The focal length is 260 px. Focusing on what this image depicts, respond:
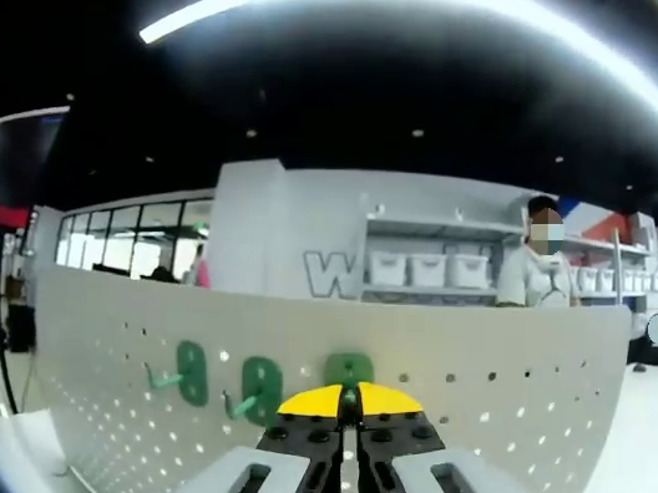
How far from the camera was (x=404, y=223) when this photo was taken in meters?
2.15

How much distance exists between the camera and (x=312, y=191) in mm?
2921

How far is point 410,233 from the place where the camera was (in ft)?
7.76

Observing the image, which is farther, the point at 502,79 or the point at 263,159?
the point at 263,159

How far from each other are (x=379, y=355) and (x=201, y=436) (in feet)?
0.45

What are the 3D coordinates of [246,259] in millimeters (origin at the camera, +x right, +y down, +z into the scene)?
(-853, 127, 2624)

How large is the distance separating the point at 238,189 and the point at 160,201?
2.00 m

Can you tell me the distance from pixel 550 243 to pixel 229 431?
1.45 meters

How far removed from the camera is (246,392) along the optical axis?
13.2 cm

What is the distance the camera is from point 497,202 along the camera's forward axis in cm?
252.0

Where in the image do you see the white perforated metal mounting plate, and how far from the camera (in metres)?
(470, 384), 0.113 metres

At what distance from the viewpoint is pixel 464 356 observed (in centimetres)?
11.8

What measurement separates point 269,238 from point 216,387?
2.61 m

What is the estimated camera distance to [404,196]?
8.940 feet

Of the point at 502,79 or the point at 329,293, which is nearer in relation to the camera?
the point at 502,79

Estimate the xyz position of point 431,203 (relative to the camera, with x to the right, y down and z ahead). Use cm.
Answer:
(109.1, -47.2, 265.3)

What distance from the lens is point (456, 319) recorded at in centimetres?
12.3

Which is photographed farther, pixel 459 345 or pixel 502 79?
pixel 502 79
